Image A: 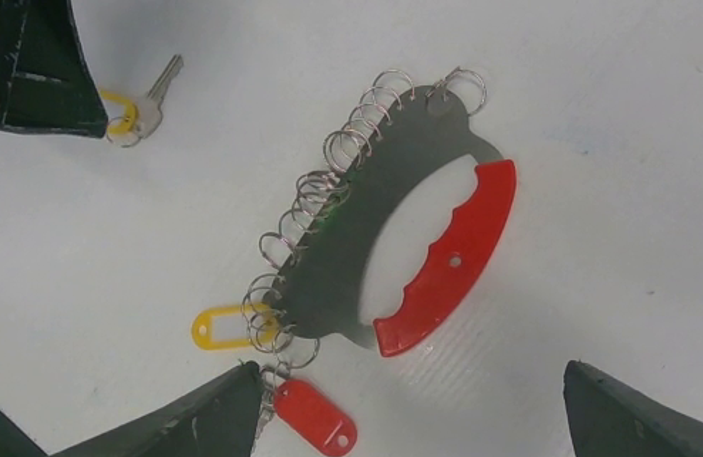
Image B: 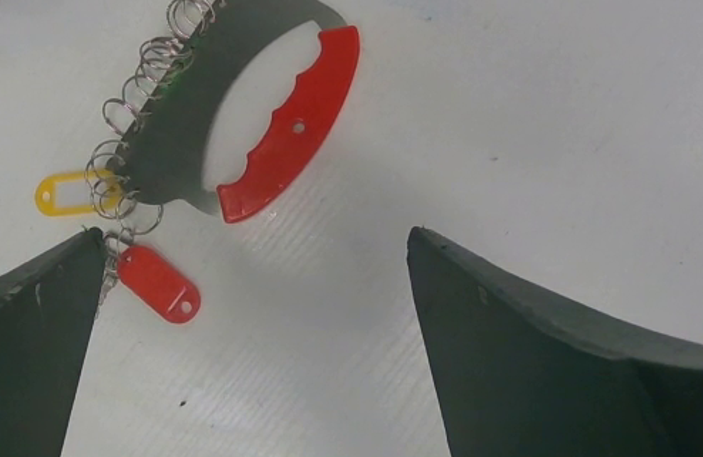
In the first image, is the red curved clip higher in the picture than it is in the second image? No
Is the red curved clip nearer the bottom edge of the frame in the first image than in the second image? Yes
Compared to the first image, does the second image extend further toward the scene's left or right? Right
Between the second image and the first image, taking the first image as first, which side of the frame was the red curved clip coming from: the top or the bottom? The bottom
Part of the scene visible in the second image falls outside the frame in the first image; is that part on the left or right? Right
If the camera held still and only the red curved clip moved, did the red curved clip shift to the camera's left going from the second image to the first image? No
